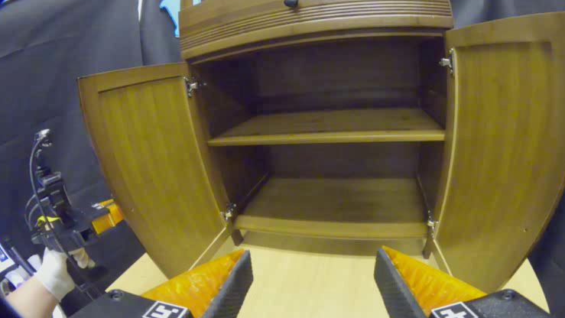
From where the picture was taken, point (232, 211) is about 26.9 inches away.
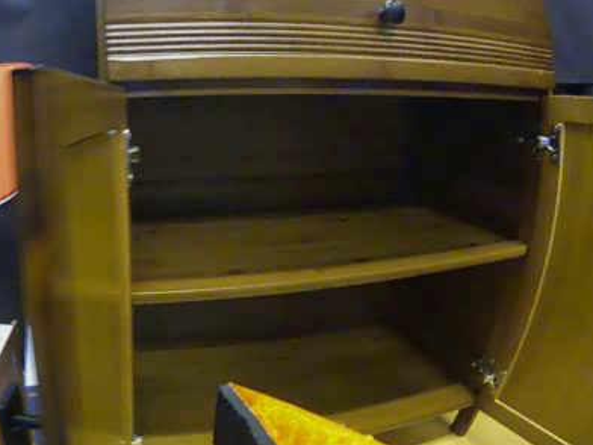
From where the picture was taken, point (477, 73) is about 19.0 inches away.
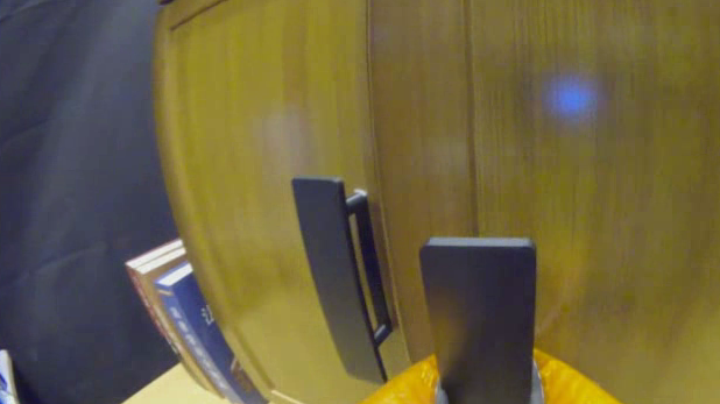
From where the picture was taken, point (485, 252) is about 3.6 inches away.
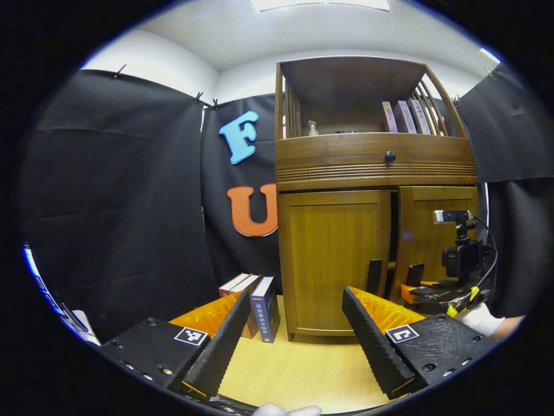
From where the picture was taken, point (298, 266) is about 16.8 inches away.
